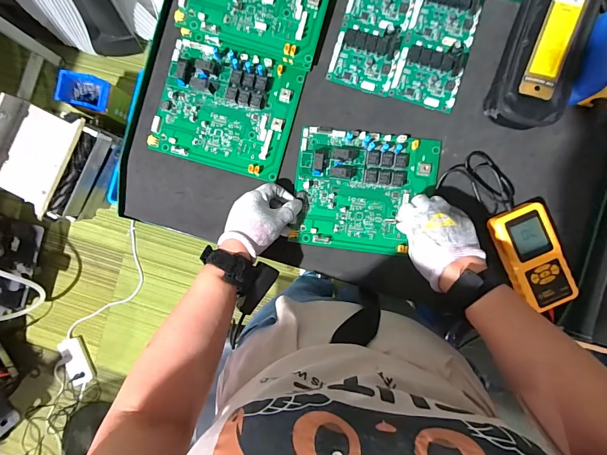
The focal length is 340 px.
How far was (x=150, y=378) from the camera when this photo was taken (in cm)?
32.7

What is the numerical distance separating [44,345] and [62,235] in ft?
1.571

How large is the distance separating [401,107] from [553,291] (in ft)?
1.082

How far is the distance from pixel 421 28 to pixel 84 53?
4.447 feet

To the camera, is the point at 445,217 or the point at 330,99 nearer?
the point at 445,217

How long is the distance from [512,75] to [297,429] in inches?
19.96

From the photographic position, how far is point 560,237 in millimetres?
504

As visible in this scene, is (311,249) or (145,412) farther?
(311,249)

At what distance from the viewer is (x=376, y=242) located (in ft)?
1.655

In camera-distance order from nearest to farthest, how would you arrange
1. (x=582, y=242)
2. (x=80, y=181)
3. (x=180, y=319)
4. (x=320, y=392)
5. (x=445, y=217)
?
(x=320, y=392) → (x=180, y=319) → (x=445, y=217) → (x=582, y=242) → (x=80, y=181)

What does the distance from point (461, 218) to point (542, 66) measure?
23.8 centimetres

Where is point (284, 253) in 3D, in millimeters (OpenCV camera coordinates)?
(-29, 38, 503)

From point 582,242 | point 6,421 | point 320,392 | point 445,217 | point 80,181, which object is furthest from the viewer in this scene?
point 6,421

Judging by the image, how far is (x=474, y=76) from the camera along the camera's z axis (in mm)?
508

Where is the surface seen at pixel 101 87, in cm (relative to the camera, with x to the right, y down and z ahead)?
(-68.8, -47.6, 112.8)

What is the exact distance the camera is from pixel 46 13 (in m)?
1.138

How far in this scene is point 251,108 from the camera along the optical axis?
0.505 m

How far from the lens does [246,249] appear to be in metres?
0.412

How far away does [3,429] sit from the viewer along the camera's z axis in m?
1.279

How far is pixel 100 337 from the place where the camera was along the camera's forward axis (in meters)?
1.366

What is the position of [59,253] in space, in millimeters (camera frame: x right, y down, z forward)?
(-992, 104, 1336)

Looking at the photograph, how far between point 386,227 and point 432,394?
0.269 meters
